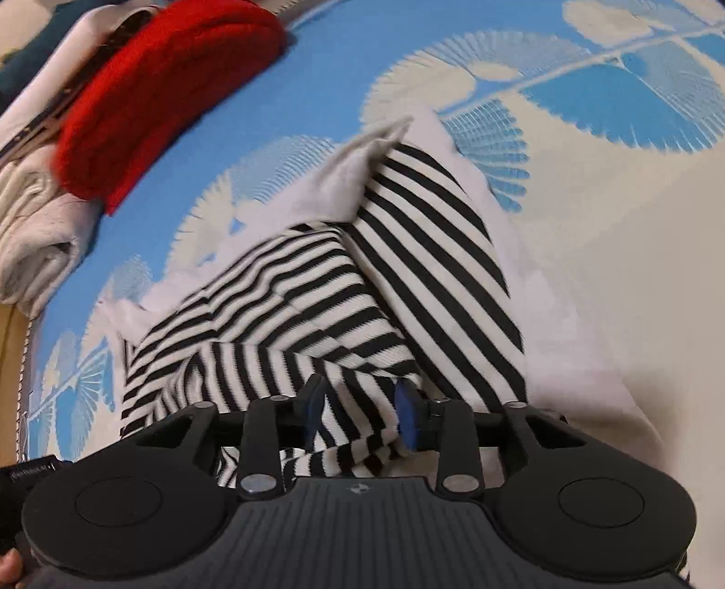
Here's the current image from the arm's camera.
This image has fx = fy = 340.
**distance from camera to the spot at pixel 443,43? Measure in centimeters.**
Roughly 33.8 cm

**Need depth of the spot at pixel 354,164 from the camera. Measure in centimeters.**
Roughly 25.0 cm

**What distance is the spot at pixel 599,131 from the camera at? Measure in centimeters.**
Roughly 20.4 cm

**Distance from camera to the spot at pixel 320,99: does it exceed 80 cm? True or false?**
False

